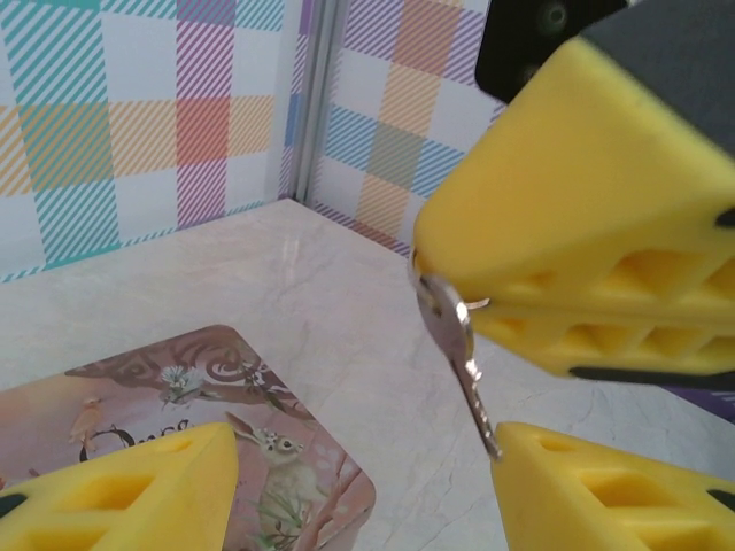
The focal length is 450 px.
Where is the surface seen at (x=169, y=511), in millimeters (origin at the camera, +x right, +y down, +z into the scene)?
(-27, 33, 63)

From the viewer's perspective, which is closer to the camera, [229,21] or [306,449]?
[306,449]

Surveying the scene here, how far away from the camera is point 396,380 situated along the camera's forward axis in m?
0.458

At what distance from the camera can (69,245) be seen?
1.702 ft

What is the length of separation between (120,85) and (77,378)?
36.0 cm

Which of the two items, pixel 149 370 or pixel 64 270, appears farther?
pixel 64 270

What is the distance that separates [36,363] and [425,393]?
0.351 m

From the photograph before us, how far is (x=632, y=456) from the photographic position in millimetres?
74

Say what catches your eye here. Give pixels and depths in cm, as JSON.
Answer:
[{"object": "key", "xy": [459, 367], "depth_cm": 7.0}]

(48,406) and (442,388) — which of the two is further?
(442,388)

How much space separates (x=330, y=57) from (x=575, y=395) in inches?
23.57

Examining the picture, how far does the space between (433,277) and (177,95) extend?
0.587 meters

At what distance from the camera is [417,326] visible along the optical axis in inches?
21.43

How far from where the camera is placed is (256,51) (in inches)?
24.73

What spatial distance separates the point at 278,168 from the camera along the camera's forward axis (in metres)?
0.772

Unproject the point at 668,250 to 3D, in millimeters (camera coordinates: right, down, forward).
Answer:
(37, -3, 53)

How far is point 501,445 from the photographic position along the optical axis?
3.47 inches

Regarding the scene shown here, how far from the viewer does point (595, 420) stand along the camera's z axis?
1.542 ft
